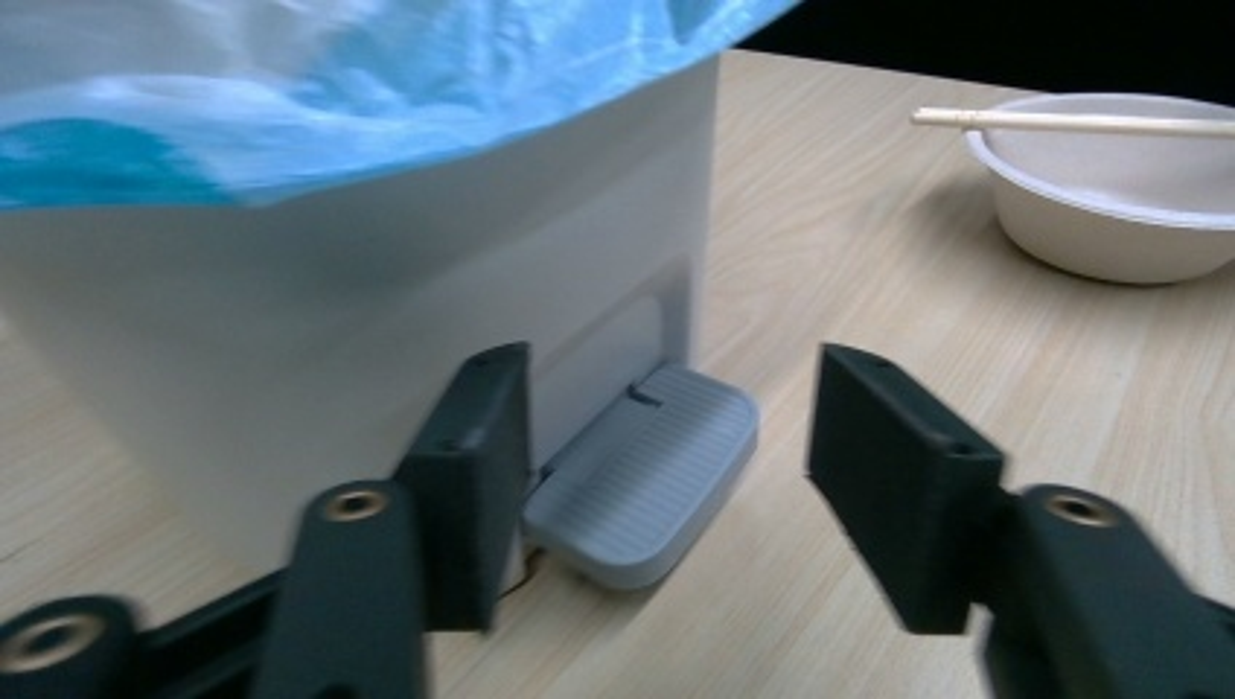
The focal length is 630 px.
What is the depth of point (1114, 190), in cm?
30.7
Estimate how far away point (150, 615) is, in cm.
17.6
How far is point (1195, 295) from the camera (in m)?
0.248
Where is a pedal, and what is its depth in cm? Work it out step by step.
Pixel: (650, 473)
Edges: (587, 429), (706, 522)
Size in pixels = √((706 - 587)² + (522 - 429)²) = 151 px
Real size ≈ 4.1 cm
Distance from the camera = focal length × real size / size in pixels = 630 × 4.1 / 151 = 17.1 cm
